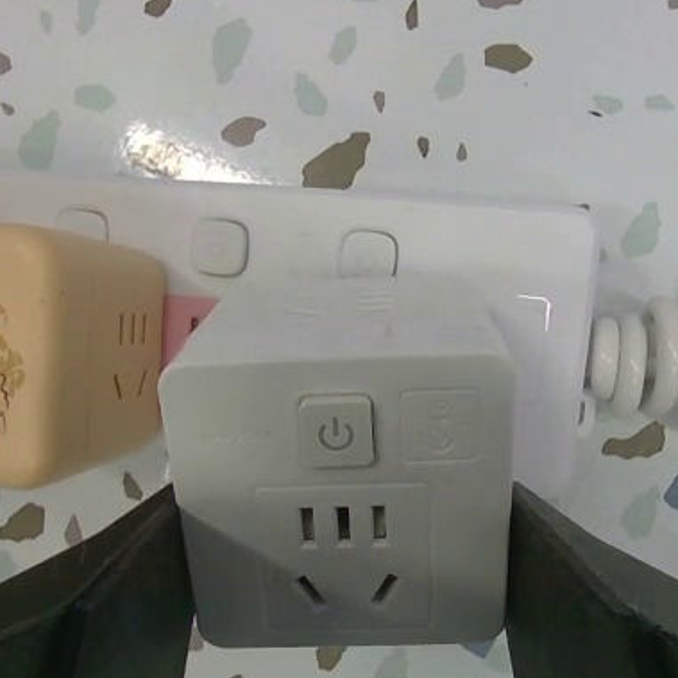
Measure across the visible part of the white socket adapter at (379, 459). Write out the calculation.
Real size ≈ 5.8 cm
Endpoints: (170, 464), (510, 457)
Size in pixels = sqrt((510 - 170)^2 + (464 - 457)^2) = 340 px
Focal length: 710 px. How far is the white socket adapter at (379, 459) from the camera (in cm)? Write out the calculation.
Depth = focal length * real size / size in pixels = 710 * 5.8 / 340 = 12.1 cm
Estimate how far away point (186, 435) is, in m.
0.119
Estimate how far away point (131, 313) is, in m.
0.176
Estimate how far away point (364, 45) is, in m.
0.215
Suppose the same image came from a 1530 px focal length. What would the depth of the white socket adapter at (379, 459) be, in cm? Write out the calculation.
Depth = focal length * real size / size in pixels = 1530 * 5.8 / 340 = 26.1 cm
